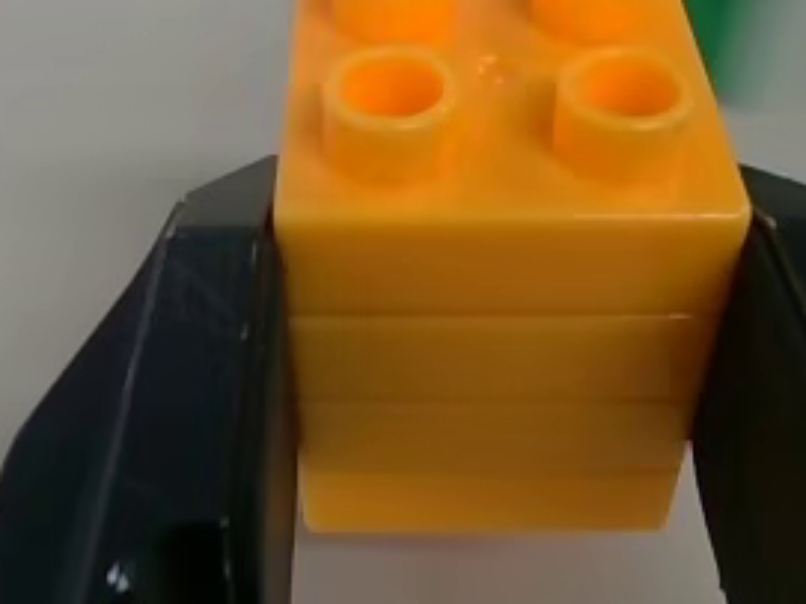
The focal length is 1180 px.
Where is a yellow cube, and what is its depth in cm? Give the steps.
Position in the image: (504, 224)
Edge pixels: (281, 232), (745, 232)
Size in pixels = 745 - 281 = 464 px
Actual size ≈ 3.1 cm
Depth = focal length × actual size / size in pixels = 1180 × 3.1 / 464 = 7.9 cm
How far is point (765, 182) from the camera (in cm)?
8.4
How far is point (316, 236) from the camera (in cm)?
7.9
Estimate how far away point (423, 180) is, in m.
0.079
